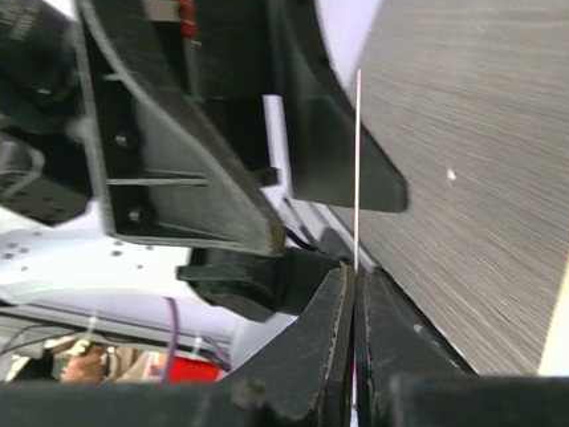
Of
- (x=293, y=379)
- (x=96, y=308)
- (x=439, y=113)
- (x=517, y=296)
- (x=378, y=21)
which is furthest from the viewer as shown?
(x=96, y=308)

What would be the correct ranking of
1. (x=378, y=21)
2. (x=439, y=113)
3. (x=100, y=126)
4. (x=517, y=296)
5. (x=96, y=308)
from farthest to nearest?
(x=96, y=308) > (x=378, y=21) > (x=439, y=113) > (x=517, y=296) > (x=100, y=126)

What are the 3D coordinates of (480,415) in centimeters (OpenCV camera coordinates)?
(1.1, 1.2, 3.2)

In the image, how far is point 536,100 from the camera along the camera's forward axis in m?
0.361

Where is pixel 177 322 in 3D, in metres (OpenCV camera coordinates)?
(-0.143, 0.150, 0.807)

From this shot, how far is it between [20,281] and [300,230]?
299mm

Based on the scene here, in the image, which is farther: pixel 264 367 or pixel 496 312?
pixel 496 312

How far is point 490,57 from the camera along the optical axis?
430 millimetres

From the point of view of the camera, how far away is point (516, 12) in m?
0.410

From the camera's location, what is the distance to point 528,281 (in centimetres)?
32.1

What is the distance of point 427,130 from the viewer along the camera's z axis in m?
0.489

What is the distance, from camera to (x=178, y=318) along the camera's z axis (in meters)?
0.815

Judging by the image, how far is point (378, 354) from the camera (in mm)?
88

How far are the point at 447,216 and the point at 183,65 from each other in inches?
9.71

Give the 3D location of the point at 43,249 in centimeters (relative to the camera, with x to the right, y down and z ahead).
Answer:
(-20.6, 3.2, 52.8)

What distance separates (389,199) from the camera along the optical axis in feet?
0.748

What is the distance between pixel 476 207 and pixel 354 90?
0.338 meters

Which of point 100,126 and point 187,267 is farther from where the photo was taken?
point 187,267

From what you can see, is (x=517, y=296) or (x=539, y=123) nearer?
(x=517, y=296)

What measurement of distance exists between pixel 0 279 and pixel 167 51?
0.365 m

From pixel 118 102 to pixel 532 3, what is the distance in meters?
0.314

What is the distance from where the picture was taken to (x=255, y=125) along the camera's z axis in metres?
0.276

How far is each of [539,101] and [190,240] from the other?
0.259 metres
